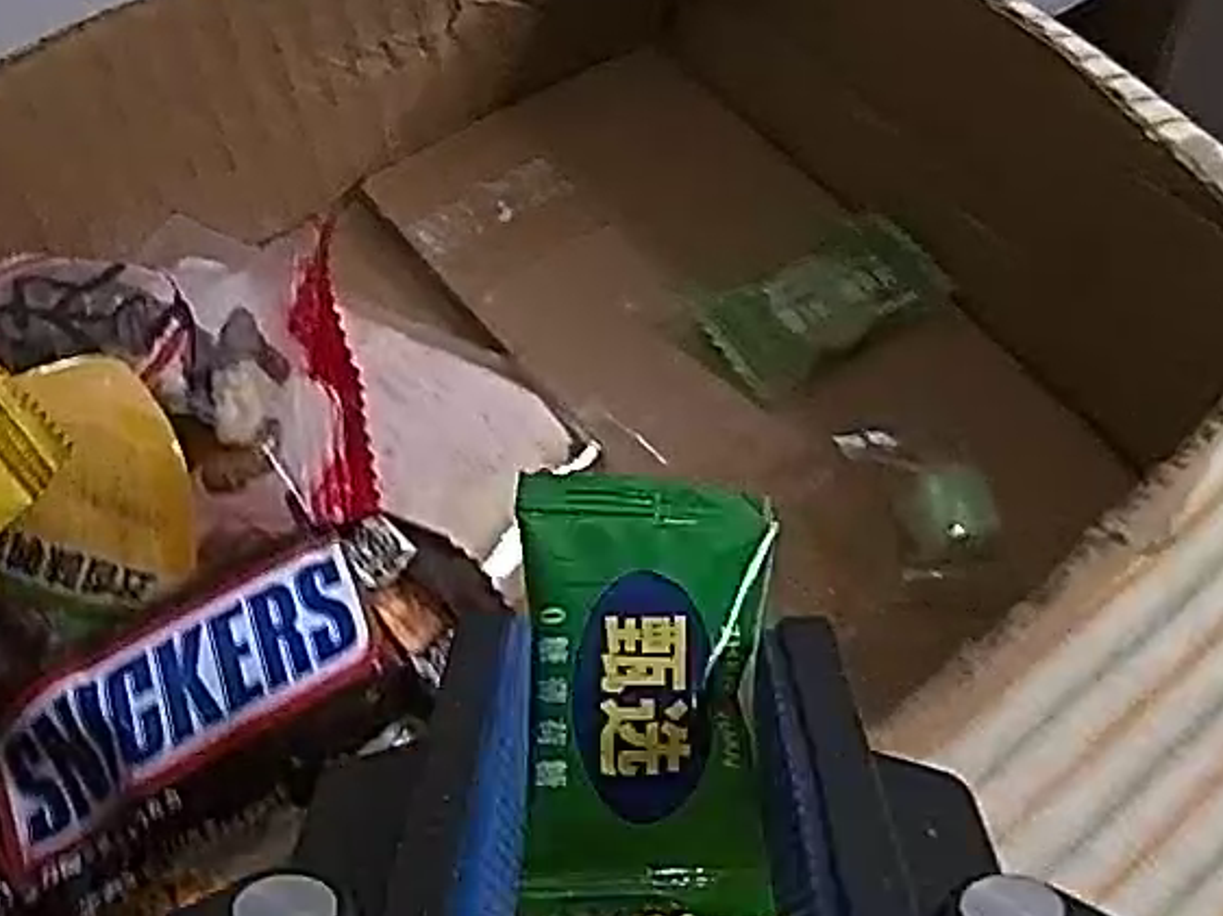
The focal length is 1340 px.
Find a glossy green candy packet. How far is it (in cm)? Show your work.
Pixel: (647, 586)
Endpoints: (647, 479), (647, 912)
Span in the image = 912 - 479 = 433 px
Physical span ~ 4.1 cm
Depth = focal length * physical span / span in the image = 1340 * 4.1 / 433 = 12.7 cm
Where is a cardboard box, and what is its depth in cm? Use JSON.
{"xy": [575, 83], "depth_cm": 28.9}
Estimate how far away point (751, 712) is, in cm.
11.8
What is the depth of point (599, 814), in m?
0.11
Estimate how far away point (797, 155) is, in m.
0.28
